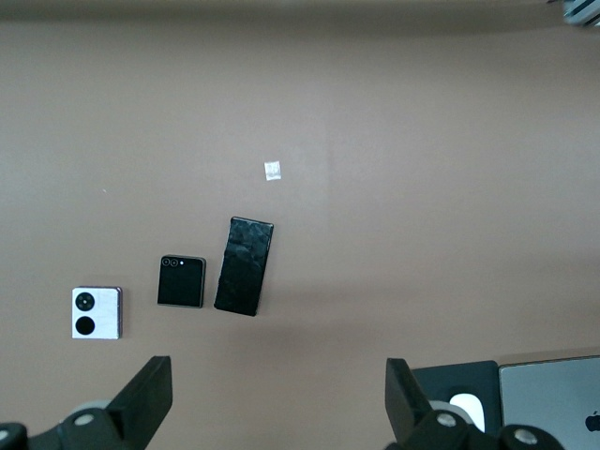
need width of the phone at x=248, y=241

I'd put it at 7.2 centimeters.

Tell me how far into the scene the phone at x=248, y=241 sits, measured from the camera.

About 60.3 centimeters.

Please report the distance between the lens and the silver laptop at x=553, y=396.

It's roughly 62.5 centimeters from the lens.

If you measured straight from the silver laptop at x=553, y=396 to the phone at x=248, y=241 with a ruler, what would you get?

Close to 59.0 centimeters.

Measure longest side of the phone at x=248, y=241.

About 15.7 centimeters, I think.

